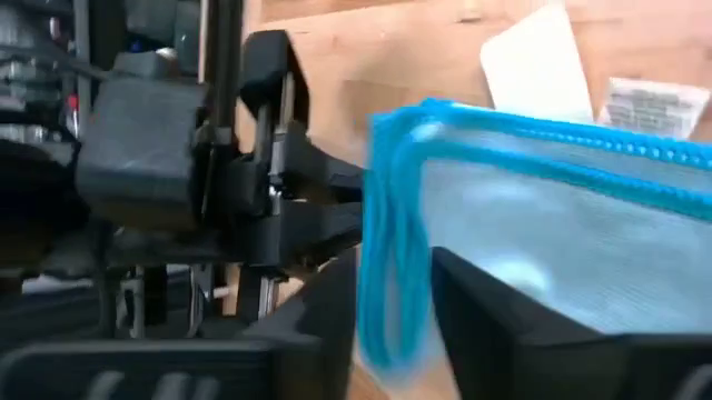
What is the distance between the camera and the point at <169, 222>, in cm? 14.3cm.
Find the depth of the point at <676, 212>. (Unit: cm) 10.3cm.
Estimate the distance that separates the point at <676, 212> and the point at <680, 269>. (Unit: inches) 0.7in.
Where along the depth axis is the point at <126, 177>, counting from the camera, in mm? 127mm.
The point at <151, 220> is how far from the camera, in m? 0.141m.
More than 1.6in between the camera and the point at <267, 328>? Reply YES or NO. YES.
